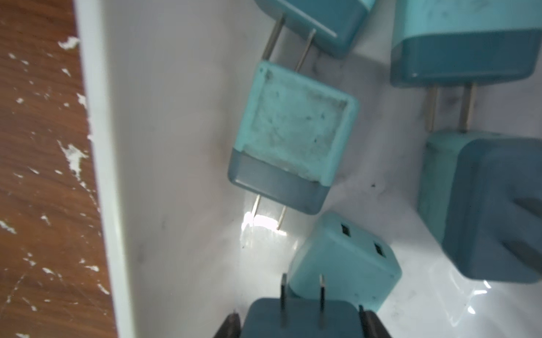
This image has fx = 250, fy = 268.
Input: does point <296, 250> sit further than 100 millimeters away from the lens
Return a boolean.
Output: true
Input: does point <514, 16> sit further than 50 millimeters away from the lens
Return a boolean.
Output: true
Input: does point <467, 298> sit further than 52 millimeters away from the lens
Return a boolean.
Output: true
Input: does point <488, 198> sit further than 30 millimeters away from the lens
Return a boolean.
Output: true
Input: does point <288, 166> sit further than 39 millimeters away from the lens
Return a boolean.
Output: true
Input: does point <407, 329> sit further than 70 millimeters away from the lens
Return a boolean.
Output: true
